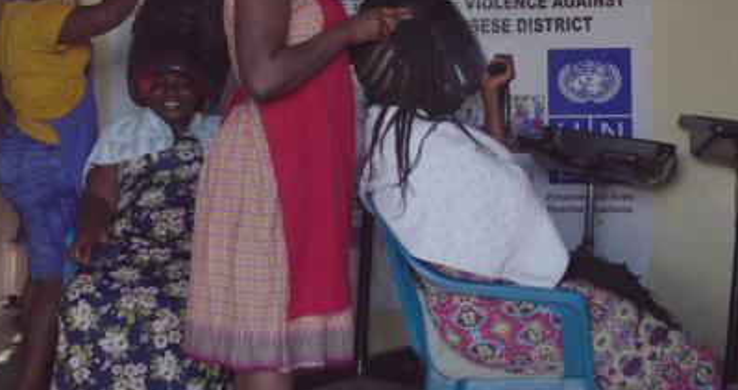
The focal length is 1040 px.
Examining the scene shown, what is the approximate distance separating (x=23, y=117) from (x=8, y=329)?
1404mm

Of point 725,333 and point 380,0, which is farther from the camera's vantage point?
point 725,333

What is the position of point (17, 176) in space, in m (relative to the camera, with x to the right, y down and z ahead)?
(-1.16, -0.06, 3.35)

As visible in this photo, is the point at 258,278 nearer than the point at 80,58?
Yes

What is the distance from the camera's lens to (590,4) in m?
4.13

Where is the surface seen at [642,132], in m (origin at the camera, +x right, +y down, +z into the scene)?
(1.06, -0.25, 4.18)

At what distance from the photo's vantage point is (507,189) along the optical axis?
2.23 m

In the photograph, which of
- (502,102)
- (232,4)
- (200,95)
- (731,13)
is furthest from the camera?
(731,13)

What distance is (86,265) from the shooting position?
9.59 feet

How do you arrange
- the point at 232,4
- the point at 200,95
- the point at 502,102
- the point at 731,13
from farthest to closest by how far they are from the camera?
the point at 731,13, the point at 200,95, the point at 502,102, the point at 232,4

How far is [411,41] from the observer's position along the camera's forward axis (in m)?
2.26

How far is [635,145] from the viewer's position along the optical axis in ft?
12.5

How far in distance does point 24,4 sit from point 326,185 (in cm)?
176

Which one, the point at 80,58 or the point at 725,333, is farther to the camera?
the point at 725,333

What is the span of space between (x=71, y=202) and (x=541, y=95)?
188 cm

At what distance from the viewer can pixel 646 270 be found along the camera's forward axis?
422 cm

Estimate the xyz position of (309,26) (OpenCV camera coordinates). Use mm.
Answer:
(-126, -354, 2163)

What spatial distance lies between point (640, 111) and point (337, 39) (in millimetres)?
2361

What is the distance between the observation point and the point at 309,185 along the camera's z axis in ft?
7.23

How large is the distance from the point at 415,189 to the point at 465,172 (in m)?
0.11

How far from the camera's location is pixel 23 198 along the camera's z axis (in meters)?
3.35

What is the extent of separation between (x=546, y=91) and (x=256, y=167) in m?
2.22

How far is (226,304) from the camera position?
2233mm
